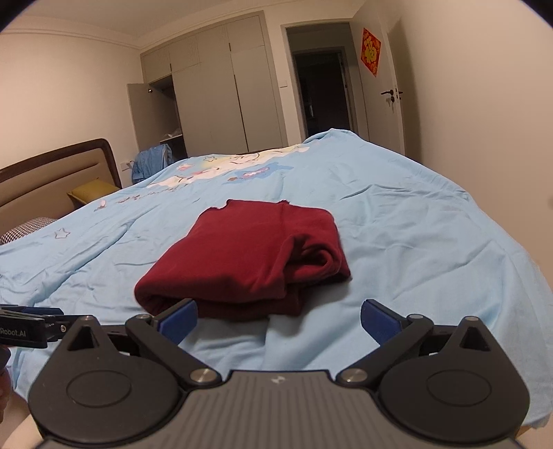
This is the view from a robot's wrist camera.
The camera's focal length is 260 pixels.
Question: How far from the camera would you say the white door seen at (384, 86) is? Report lengths in feet. Roughly is fine.
Answer: 7

Question: Between the bedsheet seen at (415, 242) and the point at (296, 128), how much farther out is the latter? Report lengths in feet. Roughly is fine.
Answer: 8

Question: The point at (368, 248) vs the open doorway seen at (321, 90): is the first one nearer the camera? Reply YES or NO.
Answer: YES

Question: how far the point at (368, 248) from the white door seen at (384, 86)
Report lengths in feet. Roughly is fine.
Answer: 8

